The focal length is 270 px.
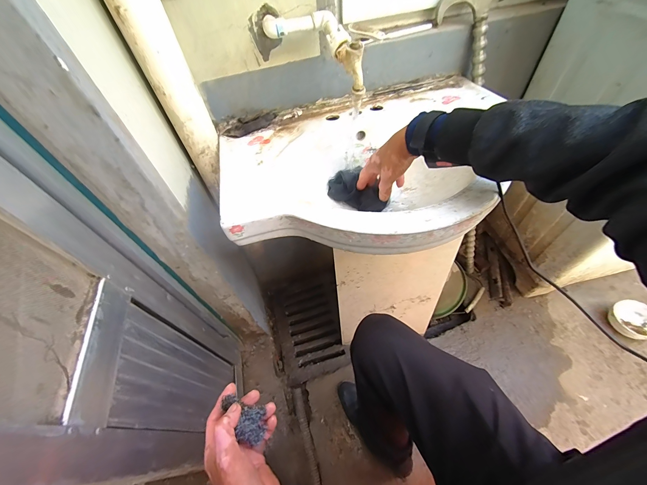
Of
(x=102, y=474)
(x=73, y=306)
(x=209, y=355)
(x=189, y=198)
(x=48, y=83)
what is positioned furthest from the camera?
(x=209, y=355)

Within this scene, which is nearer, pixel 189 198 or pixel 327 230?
pixel 327 230

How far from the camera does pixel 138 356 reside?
1.519ft

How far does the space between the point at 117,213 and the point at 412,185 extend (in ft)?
1.912

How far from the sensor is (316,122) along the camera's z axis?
2.025 feet

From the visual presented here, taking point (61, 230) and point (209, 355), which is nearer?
point (61, 230)

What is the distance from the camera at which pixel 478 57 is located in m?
0.641

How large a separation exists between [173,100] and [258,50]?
0.638 feet

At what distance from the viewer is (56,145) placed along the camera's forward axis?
1.127ft

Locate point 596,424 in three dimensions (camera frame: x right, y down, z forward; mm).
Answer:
(815, 543, 816)

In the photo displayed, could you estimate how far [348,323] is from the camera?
0.905 metres

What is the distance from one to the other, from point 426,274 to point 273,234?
442mm

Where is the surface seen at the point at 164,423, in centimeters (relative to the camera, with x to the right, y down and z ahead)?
(-28.6, 32.4, 49.0)

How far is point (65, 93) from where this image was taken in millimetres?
305

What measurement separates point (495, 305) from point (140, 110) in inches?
47.82

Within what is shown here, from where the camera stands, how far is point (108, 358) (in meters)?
0.392

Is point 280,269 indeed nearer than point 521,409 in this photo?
No

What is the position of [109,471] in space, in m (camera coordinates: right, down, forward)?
(-0.267, 0.286, 0.341)

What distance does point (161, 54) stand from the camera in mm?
445

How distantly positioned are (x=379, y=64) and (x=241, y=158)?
379mm

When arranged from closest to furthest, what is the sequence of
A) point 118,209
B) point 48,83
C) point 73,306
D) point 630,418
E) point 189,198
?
point 48,83, point 73,306, point 118,209, point 189,198, point 630,418

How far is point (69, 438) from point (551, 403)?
3.848 ft

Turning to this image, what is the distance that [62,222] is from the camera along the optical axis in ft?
1.193
